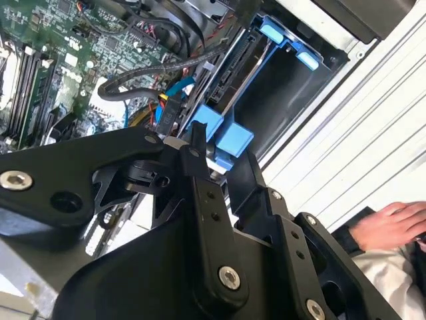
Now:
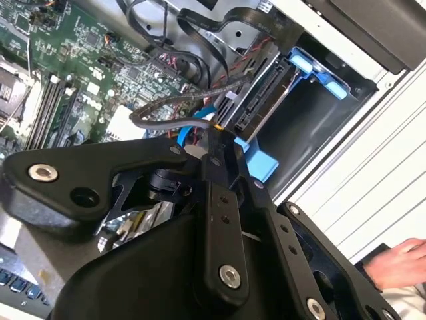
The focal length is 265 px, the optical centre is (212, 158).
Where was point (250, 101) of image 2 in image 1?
[223, 72]
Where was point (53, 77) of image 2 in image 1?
[27, 48]
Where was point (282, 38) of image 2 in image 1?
[240, 10]
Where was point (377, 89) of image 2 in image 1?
[348, 59]
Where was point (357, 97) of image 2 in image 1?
[330, 66]
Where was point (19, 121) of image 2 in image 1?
[0, 95]
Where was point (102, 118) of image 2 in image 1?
[83, 90]
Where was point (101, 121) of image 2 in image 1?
[83, 93]
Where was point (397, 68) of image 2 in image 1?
[367, 37]
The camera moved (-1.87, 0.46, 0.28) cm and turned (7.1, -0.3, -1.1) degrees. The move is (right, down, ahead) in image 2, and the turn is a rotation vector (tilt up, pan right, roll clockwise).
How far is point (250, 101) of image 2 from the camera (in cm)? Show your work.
Same point in image 1: (223, 72)
Lens distortion: small
Without the rotation = (223, 72) rotated by (-7.1, 0.3, 1.1) degrees = (225, 107)
Parallax in x = 225 - 250 = -25 px
Pixels from centre = 225 - 212 = 13 px
Depth = (focal length · move right - pixels from centre · move ahead) / parallax = (265 · (-1.87) - 13 · 0.28) / (-25) = (-495.55 - 3.64) / (-25) = -499.19 / (-25) = 20.0 cm
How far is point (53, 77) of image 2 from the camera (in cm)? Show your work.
Same point in image 1: (27, 48)
Lens distortion: small
Without the rotation = (27, 48) rotated by (-7.1, 0.3, 1.1) degrees = (39, 82)
Parallax in x = 39 - 53 = -14 px
Pixels from centre = 39 - 212 = -173 px
Depth = (focal length · move right - pixels from centre · move ahead) / parallax = (265 · (-1.87) - (-173) · 0.28) / (-14) = (-495.55 - (-48.44)) / (-14) = -447.11 / (-14) = 31.9 cm
